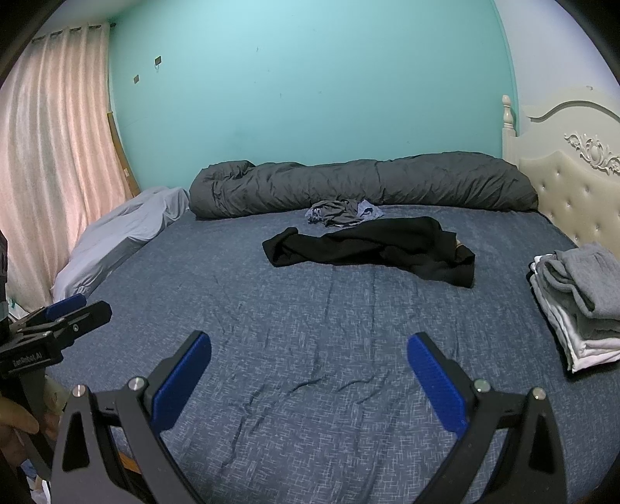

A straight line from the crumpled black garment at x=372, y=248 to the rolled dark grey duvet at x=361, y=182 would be 42.2 centimetres long.
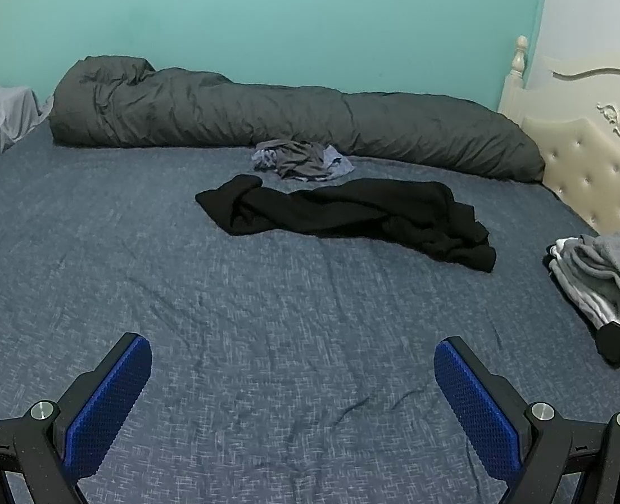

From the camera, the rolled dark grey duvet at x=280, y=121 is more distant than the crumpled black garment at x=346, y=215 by 23.3 centimetres.
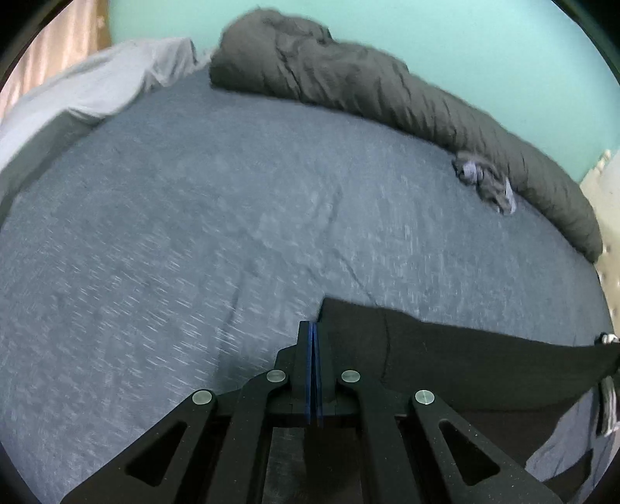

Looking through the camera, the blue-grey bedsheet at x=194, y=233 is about 23.5 centimetres away.
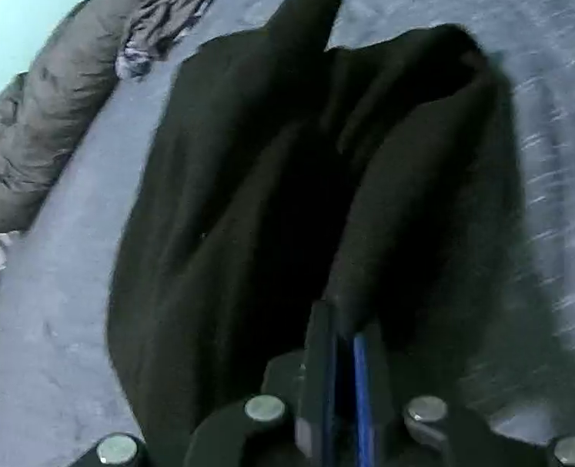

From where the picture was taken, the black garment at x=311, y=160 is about 17.2 centimetres away.
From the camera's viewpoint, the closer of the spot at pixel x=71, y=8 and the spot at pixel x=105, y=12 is the spot at pixel x=105, y=12.
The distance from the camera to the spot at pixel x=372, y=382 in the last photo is 9.0 centimetres.
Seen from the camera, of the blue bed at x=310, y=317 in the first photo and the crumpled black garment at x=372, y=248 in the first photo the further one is the crumpled black garment.
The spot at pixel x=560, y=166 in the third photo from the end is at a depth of 98.0 centimetres.
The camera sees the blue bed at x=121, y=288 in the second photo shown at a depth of 48.7 centimetres.
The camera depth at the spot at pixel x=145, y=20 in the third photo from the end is 93.6 centimetres.
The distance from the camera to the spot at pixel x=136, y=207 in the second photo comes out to 66.0 centimetres.
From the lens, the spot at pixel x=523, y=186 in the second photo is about 105.5 centimetres away.
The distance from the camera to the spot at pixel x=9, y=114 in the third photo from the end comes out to 75.1 centimetres.
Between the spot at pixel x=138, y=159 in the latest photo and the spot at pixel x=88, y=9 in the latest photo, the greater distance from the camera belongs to the spot at pixel x=88, y=9 in the latest photo.
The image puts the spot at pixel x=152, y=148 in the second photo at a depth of 87.0 centimetres.
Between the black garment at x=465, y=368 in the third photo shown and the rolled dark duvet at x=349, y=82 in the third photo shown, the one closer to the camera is the black garment.
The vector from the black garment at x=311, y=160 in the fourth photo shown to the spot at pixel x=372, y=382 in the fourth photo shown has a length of 10.0 centimetres.
